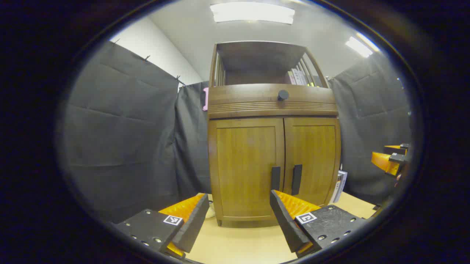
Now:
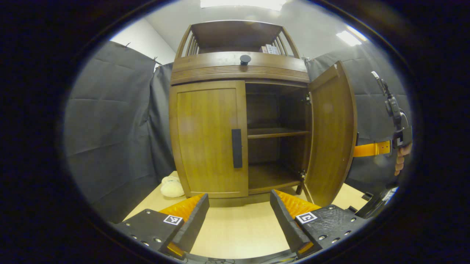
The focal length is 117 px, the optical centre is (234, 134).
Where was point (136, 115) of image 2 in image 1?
[163, 134]
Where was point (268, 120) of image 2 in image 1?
hidden
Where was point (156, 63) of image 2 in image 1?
[179, 82]
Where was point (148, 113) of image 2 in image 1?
[173, 135]
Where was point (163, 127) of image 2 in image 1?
[190, 148]
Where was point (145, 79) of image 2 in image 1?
[170, 100]
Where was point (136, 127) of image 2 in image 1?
[163, 145]
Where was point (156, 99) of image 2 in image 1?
[183, 120]
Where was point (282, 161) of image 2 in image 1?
hidden
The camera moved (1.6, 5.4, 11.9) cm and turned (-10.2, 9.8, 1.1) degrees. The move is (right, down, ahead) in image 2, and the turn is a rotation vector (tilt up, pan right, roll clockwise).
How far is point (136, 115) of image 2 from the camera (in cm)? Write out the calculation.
Match in image 1: (163, 134)
Lens distortion: too large to triangulate
Depth by eye: about 92.2 cm
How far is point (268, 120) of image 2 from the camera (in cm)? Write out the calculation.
Match in image 1: hidden, so can't triangulate
Depth by eye: about 81.1 cm
